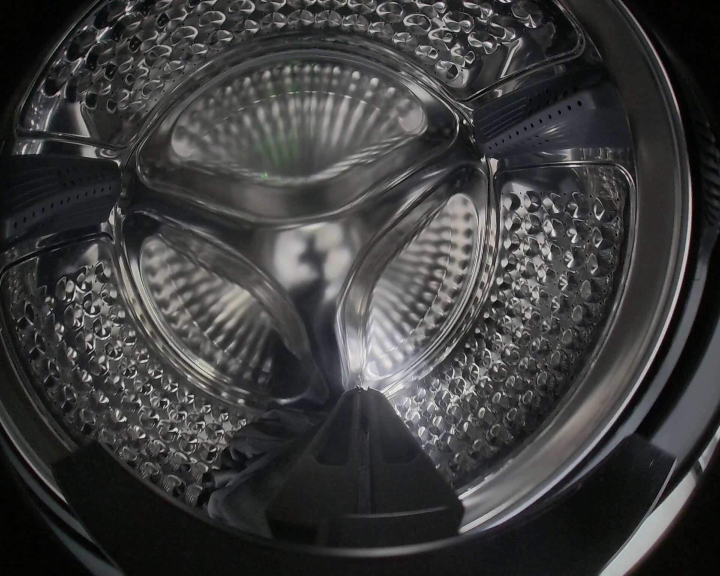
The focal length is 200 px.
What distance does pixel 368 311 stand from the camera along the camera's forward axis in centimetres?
23.2

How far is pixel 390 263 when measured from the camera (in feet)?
0.714

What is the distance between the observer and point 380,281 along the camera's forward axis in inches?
8.75

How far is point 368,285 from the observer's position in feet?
0.712

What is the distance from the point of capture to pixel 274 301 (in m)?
0.196

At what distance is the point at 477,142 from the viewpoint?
0.569ft

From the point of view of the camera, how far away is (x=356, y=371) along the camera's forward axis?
0.862 ft

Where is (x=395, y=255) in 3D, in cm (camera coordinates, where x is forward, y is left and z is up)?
(21.6, -4.1, 3.6)

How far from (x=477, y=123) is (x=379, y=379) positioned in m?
0.358

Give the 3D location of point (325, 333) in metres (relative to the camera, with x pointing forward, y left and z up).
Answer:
(0.220, 0.039, -0.053)

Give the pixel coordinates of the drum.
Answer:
(541,300)

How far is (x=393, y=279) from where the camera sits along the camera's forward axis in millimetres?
225
